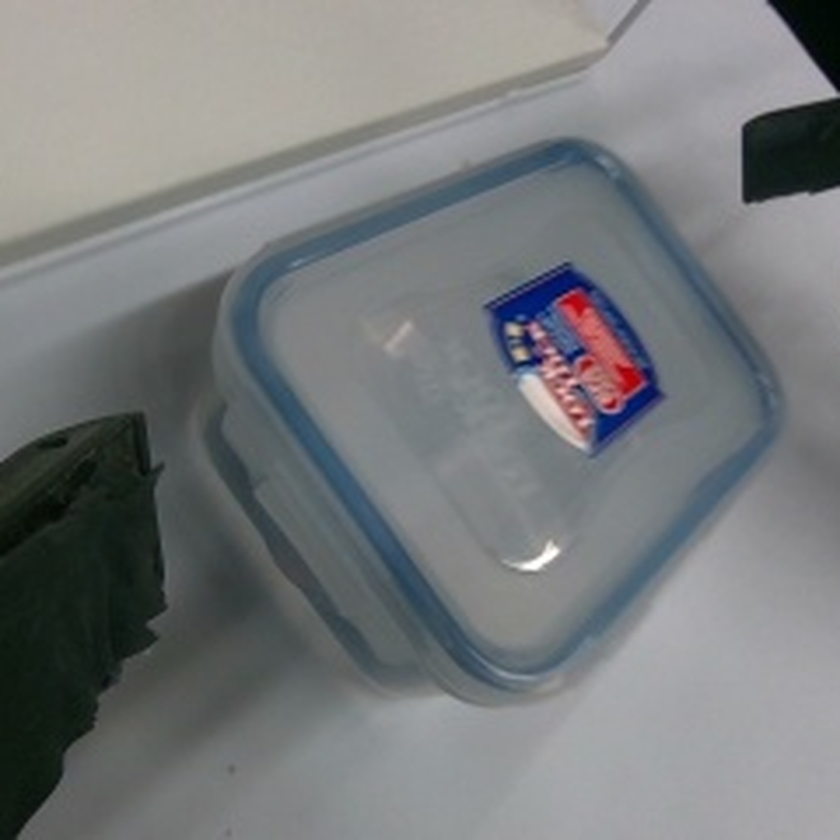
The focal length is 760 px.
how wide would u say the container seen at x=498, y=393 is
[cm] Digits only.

12.4

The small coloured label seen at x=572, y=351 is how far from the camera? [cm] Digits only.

15.7

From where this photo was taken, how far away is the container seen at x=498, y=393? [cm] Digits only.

14.4

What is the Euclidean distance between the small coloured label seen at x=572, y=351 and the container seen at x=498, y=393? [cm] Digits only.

2.3

